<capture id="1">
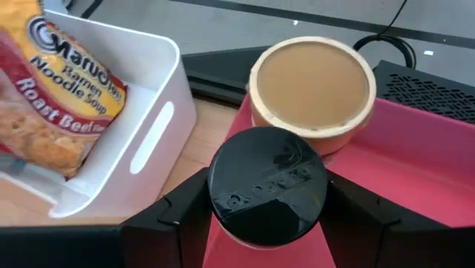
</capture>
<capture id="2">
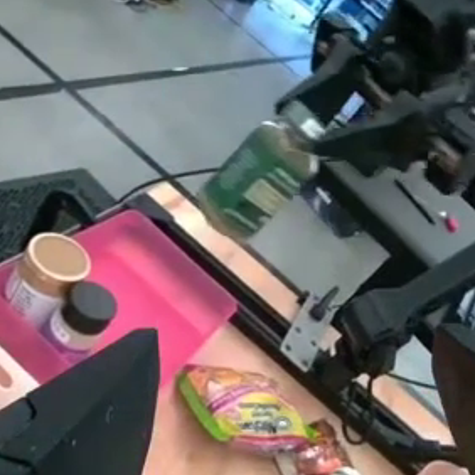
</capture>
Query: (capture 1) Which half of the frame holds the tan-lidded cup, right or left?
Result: right
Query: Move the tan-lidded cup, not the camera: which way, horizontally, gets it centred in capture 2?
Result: right
